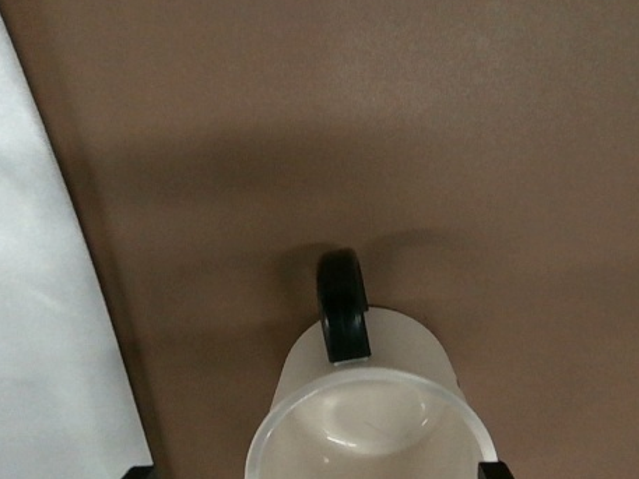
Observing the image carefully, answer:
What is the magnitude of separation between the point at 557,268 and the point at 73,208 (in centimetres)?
23.5

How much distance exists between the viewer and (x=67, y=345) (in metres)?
0.28

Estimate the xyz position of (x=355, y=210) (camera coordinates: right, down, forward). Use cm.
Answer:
(1.8, -1.4, 25.8)

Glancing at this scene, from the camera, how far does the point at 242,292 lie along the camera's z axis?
0.888 feet

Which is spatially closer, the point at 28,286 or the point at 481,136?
the point at 481,136

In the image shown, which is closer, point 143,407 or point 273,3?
point 273,3

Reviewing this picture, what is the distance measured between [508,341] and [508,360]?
1.1cm

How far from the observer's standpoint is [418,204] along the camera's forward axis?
255 millimetres

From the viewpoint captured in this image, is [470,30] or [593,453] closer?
[470,30]

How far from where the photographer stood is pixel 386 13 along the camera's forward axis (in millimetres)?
239

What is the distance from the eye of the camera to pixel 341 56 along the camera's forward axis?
0.24m

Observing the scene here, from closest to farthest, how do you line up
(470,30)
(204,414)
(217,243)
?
1. (470,30)
2. (217,243)
3. (204,414)

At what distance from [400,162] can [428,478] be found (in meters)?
0.15

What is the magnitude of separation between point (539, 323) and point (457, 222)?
0.220 ft

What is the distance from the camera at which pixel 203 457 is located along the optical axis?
11.49 inches

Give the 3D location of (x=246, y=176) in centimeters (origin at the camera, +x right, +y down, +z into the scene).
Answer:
(-3.3, -2.9, 25.9)

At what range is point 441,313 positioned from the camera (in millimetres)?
266

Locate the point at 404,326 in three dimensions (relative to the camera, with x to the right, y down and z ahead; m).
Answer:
(0.040, 0.041, 0.249)

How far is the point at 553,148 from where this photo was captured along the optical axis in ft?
0.81

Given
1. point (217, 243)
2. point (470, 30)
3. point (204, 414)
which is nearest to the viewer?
point (470, 30)

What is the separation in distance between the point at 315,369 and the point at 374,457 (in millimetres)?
105

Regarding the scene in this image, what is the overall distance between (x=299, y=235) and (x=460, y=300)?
8.6cm

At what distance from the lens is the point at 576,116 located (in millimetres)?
242
